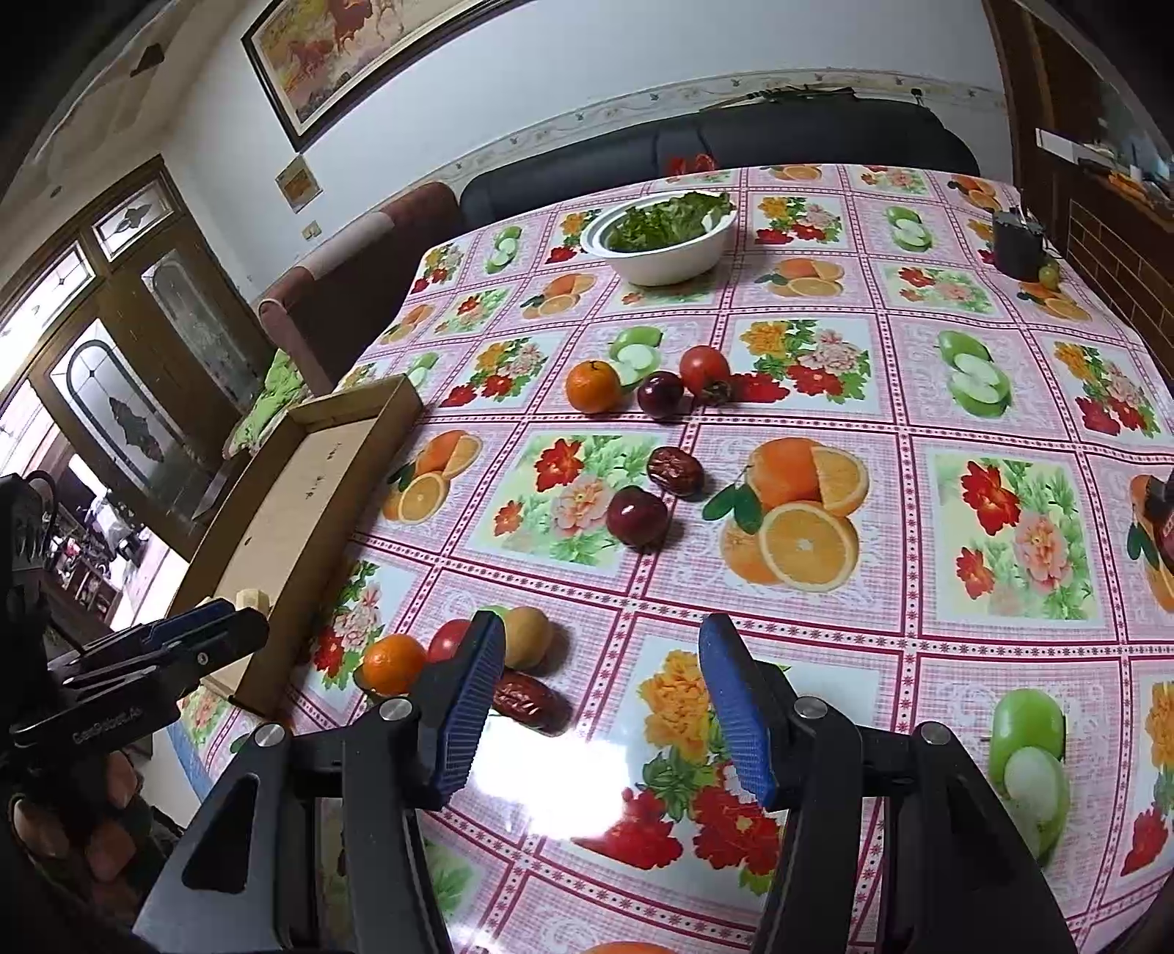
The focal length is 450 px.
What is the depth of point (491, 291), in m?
0.50
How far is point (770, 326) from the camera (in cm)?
29.1
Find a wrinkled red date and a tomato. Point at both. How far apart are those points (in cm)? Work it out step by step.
Wrinkled red date: at (532, 704), depth ≈ 16.6 cm
Tomato: at (703, 365), depth ≈ 24.7 cm
Gap across the image ≈ 18.1 cm
Depth gap = 24.7 − 16.6 = 8.1 cm
Total distance = √(gap across the image² + depth gap²) = √(18.1² + 8.1²) = 19.8 cm
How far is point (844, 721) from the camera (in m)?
0.07
